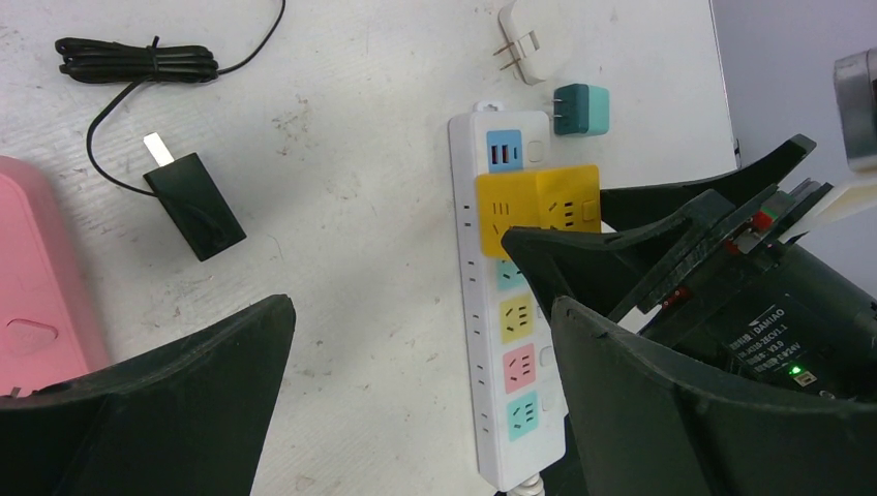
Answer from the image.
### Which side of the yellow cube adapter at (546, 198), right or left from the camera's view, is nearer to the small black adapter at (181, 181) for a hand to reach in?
Left

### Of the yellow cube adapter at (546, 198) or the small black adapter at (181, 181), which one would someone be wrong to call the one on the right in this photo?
The small black adapter

